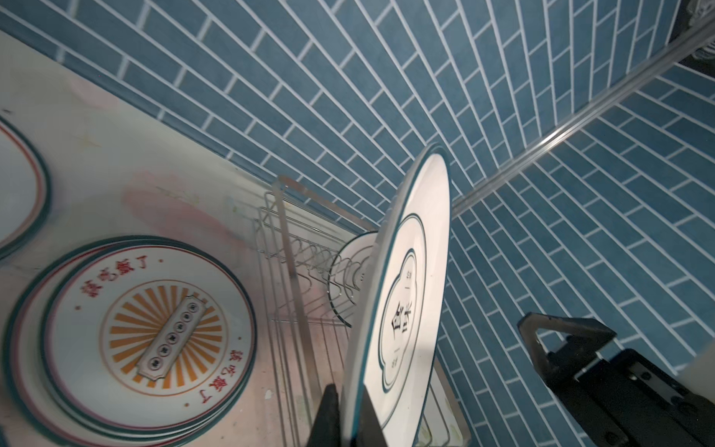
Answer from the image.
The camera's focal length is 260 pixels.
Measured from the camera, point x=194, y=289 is 28.9 cm away.
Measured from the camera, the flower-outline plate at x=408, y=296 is 15.0 cm away.
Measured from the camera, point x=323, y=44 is 45.3 cm away.
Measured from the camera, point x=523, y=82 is 63.1 cm away.
